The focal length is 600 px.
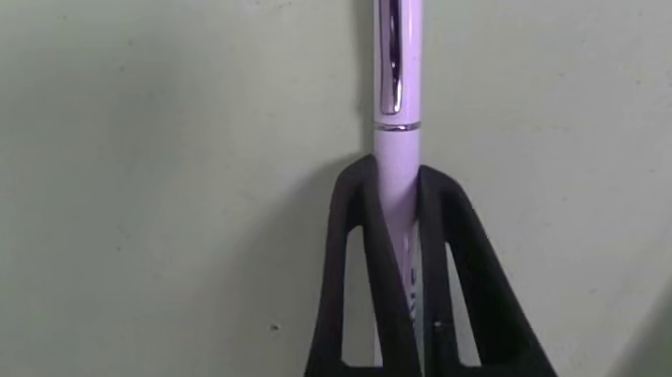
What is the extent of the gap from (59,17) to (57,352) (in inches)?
3.07

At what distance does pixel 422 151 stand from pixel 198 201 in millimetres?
49

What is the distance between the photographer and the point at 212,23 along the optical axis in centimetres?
11.9

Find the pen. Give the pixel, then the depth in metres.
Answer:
[399,6], 0.111 metres

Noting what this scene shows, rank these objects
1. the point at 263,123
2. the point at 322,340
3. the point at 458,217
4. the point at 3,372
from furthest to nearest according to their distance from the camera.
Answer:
the point at 3,372 → the point at 263,123 → the point at 458,217 → the point at 322,340

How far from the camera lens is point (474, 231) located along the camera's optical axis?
99mm

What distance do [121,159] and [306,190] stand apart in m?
0.040

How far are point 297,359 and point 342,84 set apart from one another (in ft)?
0.215

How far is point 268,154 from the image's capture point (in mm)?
126

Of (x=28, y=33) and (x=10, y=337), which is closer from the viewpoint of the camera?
(x=28, y=33)

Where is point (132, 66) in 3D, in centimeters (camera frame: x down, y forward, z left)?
(-2.5, 12.2, 4.1)

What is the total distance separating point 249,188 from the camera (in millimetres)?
129

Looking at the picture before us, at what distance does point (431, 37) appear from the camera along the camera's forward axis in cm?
11.7

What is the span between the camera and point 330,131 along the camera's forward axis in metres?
0.124

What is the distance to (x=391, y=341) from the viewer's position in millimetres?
80

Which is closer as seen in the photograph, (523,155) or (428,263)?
(428,263)

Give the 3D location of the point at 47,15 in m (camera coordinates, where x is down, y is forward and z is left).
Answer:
(-0.034, 0.120, 0.057)

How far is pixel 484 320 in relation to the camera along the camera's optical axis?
0.088 meters
